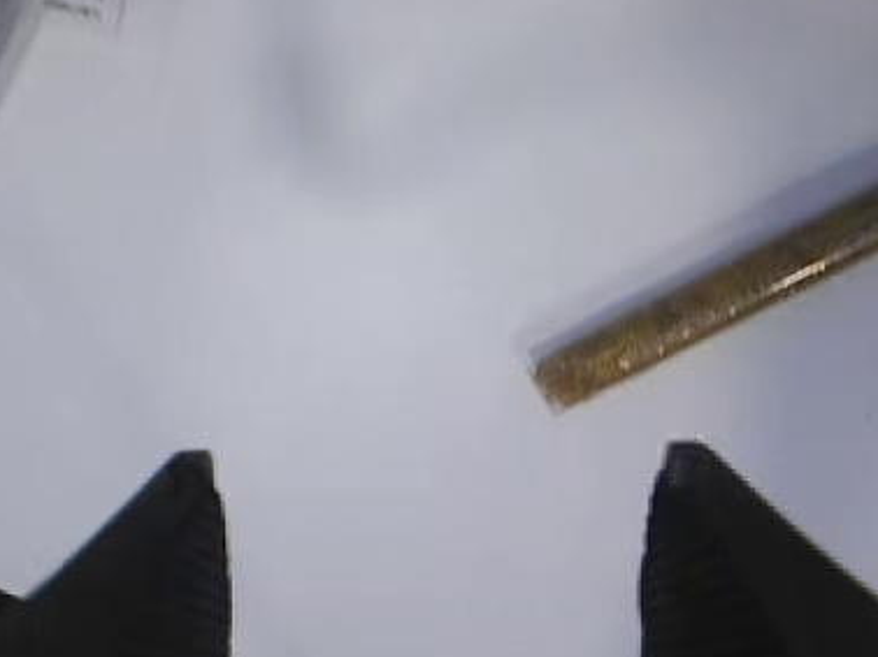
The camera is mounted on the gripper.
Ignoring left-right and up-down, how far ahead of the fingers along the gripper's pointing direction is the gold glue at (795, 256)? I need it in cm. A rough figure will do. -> 14 centimetres.
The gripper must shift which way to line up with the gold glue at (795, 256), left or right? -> Right.
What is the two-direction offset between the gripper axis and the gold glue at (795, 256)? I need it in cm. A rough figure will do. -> Right by 9 centimetres, down by 4 centimetres.
